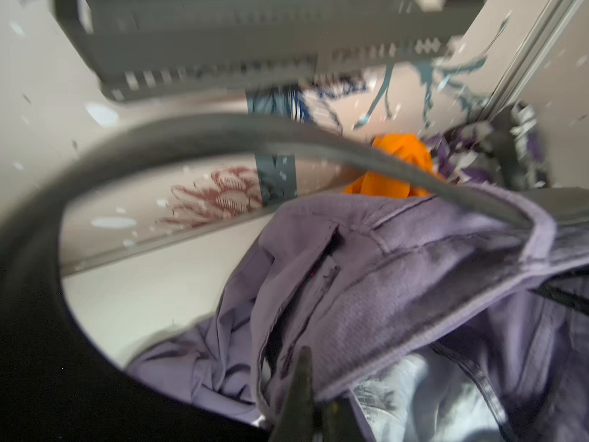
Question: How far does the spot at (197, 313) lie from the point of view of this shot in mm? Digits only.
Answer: 448

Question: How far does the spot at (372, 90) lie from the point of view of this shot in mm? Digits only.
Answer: 494

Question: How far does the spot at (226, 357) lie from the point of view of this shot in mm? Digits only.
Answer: 378

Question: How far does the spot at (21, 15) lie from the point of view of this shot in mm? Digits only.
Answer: 279

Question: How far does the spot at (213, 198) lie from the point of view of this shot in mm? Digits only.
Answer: 542

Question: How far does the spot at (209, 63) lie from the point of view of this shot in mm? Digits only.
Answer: 216

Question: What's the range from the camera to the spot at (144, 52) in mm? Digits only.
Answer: 194

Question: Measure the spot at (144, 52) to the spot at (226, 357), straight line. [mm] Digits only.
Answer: 357

